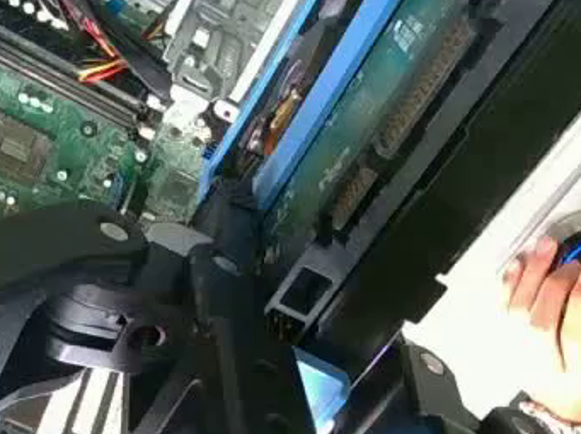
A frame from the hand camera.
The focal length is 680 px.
How far back from the lens is the surface at (239, 390) (inches)?
Somewhere near 3.2 inches.
How far back from the lens is the surface at (515, 77) (inches)?
Somewhere near 4.2 inches.
How far back from the lens is the surface at (551, 285) (inches)?
Somewhere near 18.8 inches.
How far back from the lens is the surface at (576, 271) (inches)?
Somewhere near 18.8 inches.
How far back from the lens is the surface at (540, 232) (inches)?
Somewhere near 20.3 inches.
